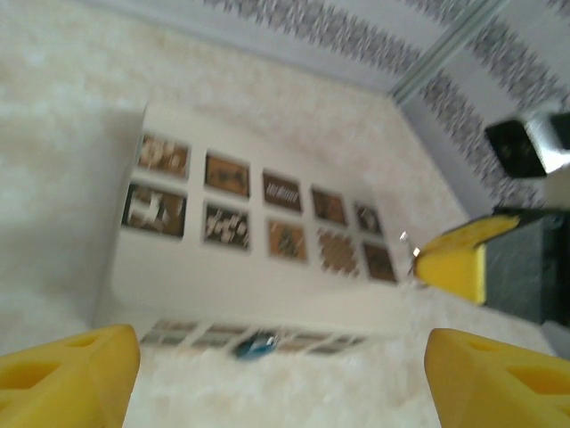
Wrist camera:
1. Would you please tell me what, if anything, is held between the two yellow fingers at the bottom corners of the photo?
Nothing is held between those two yellow fingers.
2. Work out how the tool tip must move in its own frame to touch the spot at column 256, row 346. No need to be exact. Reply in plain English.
The fingertips need to go 19 millimetres to the left, 135 millimetres down and 128 millimetres forward.
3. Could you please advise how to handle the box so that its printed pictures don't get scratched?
Grip it gently by the sides.
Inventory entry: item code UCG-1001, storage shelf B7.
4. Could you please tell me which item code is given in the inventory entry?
The item code given is UCG-1001.
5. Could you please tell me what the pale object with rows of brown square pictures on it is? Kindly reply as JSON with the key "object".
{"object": "box"}
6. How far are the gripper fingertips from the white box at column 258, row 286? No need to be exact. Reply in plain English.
148 millimetres, roughly.
